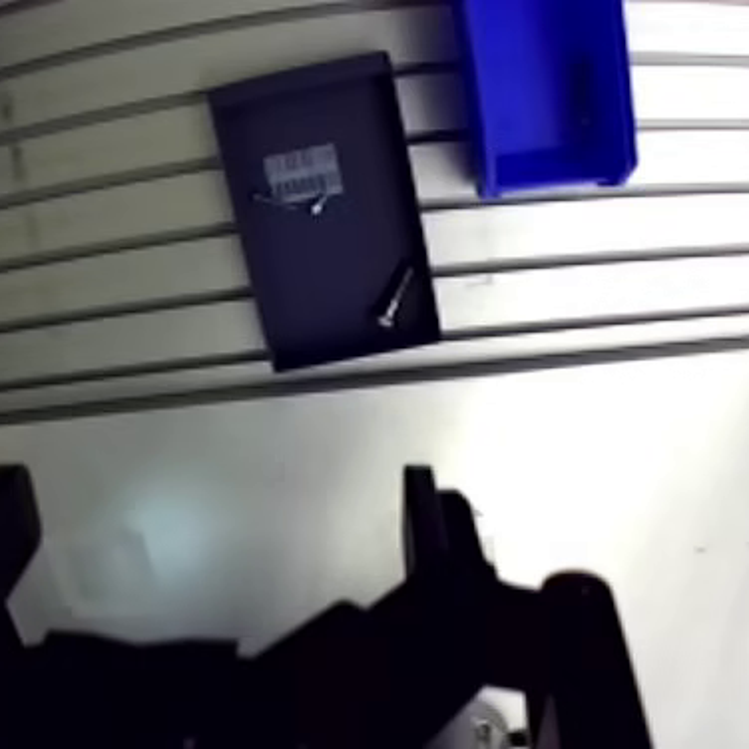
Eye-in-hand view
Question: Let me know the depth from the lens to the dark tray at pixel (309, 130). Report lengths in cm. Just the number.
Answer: 51.4

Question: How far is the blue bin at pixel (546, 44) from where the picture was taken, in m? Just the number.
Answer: 0.491

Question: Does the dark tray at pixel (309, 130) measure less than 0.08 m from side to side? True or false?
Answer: False.

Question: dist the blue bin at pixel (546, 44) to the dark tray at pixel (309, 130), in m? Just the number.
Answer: 0.182

